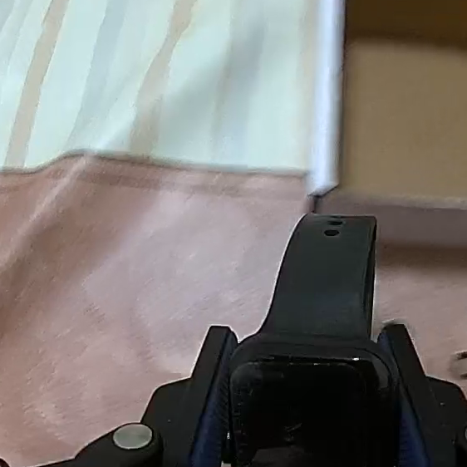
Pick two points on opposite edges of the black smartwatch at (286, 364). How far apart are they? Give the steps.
Physical size ≈ 3.1 cm
Edges: (228, 364), (392, 364)
Size in pixels = 392 − 228 = 164 px
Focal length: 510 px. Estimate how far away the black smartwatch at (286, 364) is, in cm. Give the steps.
Depth = focal length × physical size / size in pixels = 510 × 3.1 / 164 = 9.6 cm
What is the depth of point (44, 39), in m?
0.26
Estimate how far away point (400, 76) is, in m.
0.26
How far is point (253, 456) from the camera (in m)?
0.09
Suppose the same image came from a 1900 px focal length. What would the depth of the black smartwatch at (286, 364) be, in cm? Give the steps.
Depth = focal length × physical size / size in pixels = 1900 × 3.1 / 164 = 35.9 cm
